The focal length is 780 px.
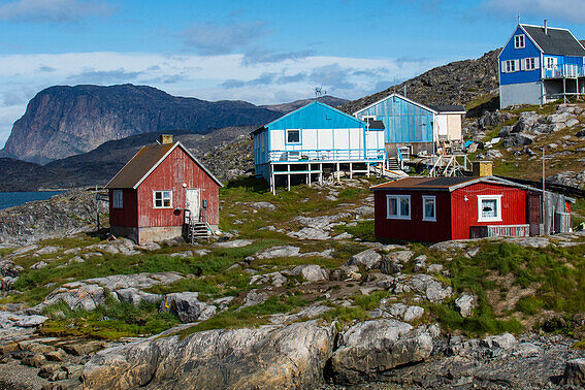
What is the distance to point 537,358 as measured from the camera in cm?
2401

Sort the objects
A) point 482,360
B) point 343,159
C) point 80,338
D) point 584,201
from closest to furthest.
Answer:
1. point 482,360
2. point 80,338
3. point 584,201
4. point 343,159

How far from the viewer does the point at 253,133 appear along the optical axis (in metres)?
72.2

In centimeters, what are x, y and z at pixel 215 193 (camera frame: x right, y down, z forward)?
(-512, -12, 5192)

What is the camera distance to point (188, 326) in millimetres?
28521

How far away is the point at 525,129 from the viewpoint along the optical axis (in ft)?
224

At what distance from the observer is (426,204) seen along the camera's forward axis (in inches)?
1501

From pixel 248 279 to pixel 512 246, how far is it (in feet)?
36.6

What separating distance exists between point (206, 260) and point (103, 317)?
7442 millimetres

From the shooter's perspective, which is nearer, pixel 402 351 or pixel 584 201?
pixel 402 351

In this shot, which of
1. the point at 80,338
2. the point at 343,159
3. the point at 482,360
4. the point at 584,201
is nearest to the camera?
the point at 482,360

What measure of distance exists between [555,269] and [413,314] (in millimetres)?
6253

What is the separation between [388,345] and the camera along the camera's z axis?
1007 inches

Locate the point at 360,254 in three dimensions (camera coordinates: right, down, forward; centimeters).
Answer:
(302, 261, 3457)

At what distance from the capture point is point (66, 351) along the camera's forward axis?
92.0 ft

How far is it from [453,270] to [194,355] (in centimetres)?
1168

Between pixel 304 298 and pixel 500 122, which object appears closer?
pixel 304 298

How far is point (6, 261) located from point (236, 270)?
16180 millimetres

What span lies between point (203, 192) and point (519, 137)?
29.9m

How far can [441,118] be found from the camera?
71.6 metres

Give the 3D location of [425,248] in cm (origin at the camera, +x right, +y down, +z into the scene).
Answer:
(603, 239, 3527)

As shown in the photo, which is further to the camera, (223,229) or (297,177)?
(297,177)

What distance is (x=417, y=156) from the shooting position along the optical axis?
233ft
